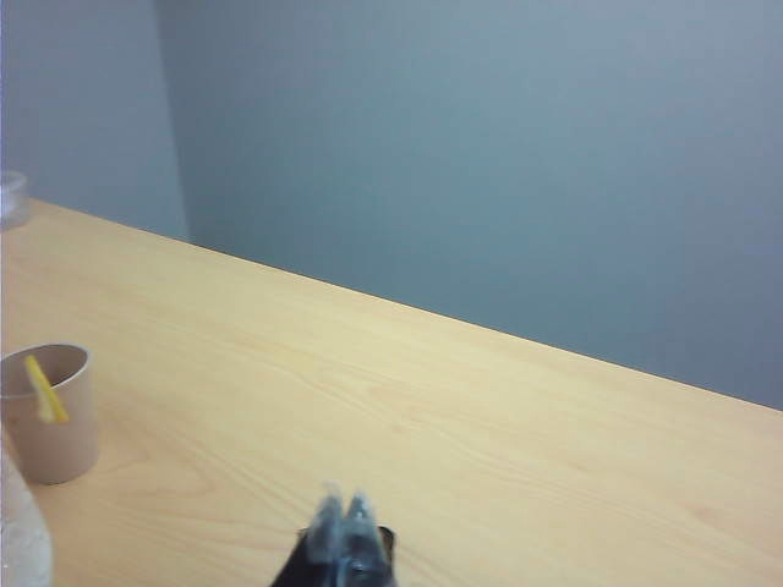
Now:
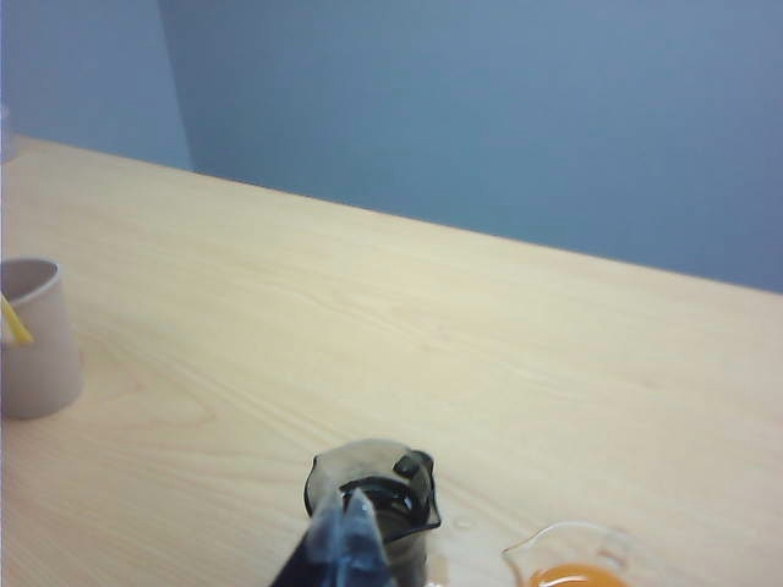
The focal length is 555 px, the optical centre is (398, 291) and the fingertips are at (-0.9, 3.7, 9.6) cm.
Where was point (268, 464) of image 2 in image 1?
[259, 532]
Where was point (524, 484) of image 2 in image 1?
[470, 557]
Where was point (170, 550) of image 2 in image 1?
out of view
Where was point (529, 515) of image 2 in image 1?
[472, 584]
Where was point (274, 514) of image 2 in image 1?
[265, 577]
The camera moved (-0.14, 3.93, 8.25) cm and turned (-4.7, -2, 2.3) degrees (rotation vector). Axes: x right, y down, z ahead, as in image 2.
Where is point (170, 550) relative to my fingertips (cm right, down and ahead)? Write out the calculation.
Same point in image 1: out of view, so can't triangulate
Estimated depth ≈ 29.4 cm
Right of the camera = (x - centre x) × depth / focal length = (170 - 398) × 29.4 / 555 = -12.1 cm
Down from the camera = (y - centre y) × depth / focal length = (550 - 291) × 29.4 / 555 = 13.7 cm
Offset = (right, down, depth) - fingertips = (-12.1, 13.7, 29.4) - (-0.9, 3.7, 9.6) = (-11.2, 10.0, 19.8) cm
If I closed now, would that point be between the fingertips? no
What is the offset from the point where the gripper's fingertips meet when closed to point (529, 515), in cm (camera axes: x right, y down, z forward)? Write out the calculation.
Same point in image 1: (472, 584)
Lens distortion: small
With the camera's turn undone = (472, 584) rotated by (4.7, 2, -2.3) degrees = (499, 526)
Shift in x = 499 - 529 = -30 px
Pixels from centre = 499 - 398 = 101 px
Depth = (focal length × move right - pixels from centre × move ahead) / shift = (555 × (-0.14) - 101 × 8.25) / (-30) = (-77.7 - 833.25) / (-30) = -910.95 / (-30) = 30.4 cm
Right of the camera = (x - centre x) × depth / focal length = (529 - 398) × 30.4 / 555 = 7.2 cm
Down from the camera = (y - centre y) × depth / focal length = (515 - 291) × 30.4 / 555 = 12.3 cm
Offset = (right, down, depth) - fingertips = (7.2, 12.3, 30.4) - (-0.9, 3.7, 9.6) = (8.1, 8.6, 20.8) cm
If I closed now, would that point be between the fingertips? no
